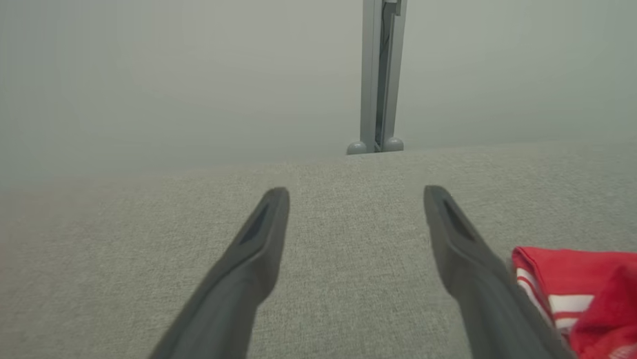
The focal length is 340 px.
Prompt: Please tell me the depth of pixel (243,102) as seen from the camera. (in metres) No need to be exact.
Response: 0.61 m

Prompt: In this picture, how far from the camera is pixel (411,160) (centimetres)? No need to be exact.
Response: 35 cm

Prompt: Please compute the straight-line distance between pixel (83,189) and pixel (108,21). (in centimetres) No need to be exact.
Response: 33 cm

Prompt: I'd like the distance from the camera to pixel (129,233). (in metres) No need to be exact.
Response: 0.28 m

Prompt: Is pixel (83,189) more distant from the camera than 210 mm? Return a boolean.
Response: True

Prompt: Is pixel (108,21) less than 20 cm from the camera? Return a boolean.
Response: False

